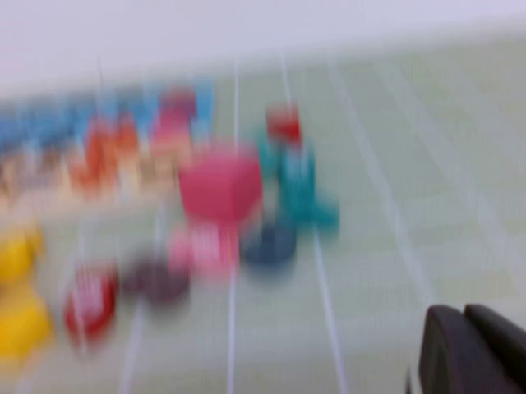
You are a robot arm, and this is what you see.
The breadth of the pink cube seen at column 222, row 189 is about 2.1 inches.
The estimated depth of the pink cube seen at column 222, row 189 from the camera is 11.6 inches.
